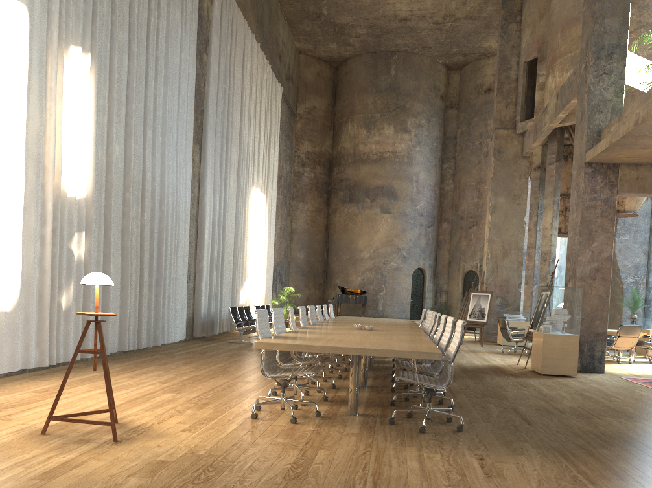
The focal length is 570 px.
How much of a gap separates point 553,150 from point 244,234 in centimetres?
923

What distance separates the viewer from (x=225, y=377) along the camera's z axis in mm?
7696

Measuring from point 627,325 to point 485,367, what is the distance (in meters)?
4.13

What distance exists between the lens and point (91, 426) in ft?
15.1

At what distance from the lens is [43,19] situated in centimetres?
754

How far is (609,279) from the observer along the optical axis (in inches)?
411

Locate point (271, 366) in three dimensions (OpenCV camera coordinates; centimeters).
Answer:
(-53, 118, 545)

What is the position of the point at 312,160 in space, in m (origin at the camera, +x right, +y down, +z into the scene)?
(-0.61, -3.65, 25.86)

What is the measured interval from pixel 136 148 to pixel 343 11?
14351 millimetres

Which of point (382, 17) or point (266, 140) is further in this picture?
point (382, 17)

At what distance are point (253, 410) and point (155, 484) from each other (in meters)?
1.94

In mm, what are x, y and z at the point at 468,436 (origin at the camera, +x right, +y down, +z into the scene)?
(1269, 1700, 4867)

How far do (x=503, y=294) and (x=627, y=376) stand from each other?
7.35m

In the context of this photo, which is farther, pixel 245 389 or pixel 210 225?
pixel 210 225

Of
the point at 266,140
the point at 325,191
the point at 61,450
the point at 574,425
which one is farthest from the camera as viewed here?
the point at 325,191

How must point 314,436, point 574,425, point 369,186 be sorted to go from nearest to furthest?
point 314,436
point 574,425
point 369,186

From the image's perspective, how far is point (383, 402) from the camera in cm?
631

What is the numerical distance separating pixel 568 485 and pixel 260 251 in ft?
52.2

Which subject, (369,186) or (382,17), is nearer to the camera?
(382,17)

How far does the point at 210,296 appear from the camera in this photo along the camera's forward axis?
1393 centimetres

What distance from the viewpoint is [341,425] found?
200 inches

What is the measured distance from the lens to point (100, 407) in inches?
211

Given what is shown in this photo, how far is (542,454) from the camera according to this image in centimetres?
439
